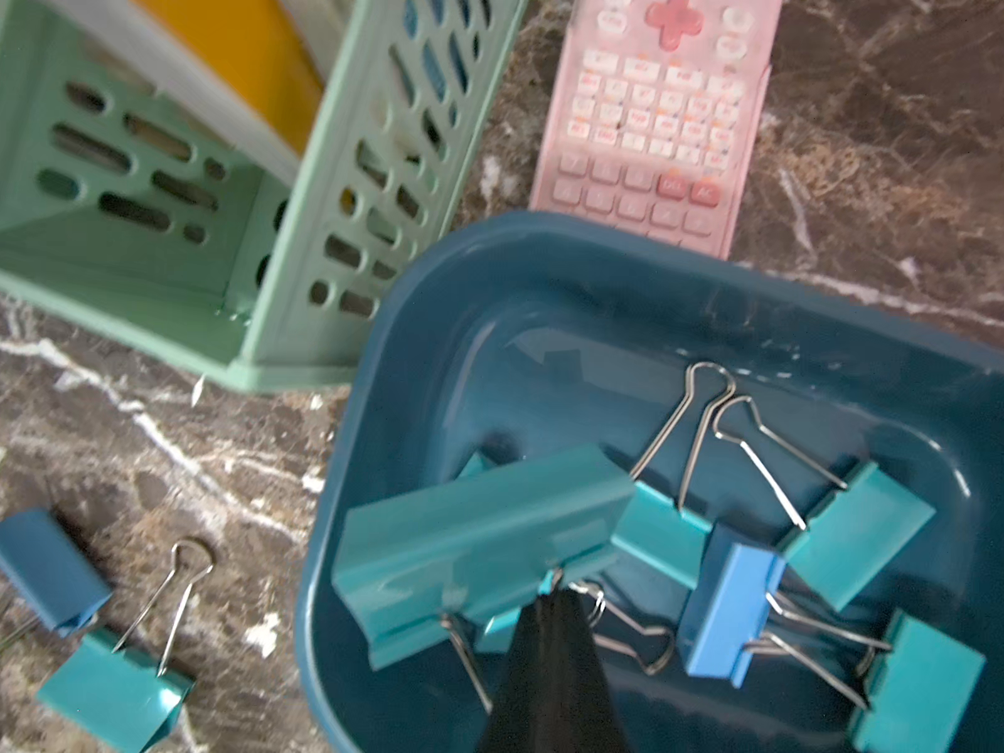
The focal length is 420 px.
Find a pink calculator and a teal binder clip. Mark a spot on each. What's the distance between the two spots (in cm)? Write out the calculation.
Pink calculator: pixel (659, 90), depth ≈ 16.3 cm
Teal binder clip: pixel (119, 691), depth ≈ 18.2 cm
Difference across the image ≈ 32.4 cm
Depth difference = 18.2 − 16.3 = 1.9 cm
Total distance = √(difference across the image² + depth difference²) = √(32.4² + 1.9²) = 32.5 cm
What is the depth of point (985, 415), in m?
0.143
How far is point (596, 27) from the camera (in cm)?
16.3
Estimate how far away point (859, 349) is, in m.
0.129
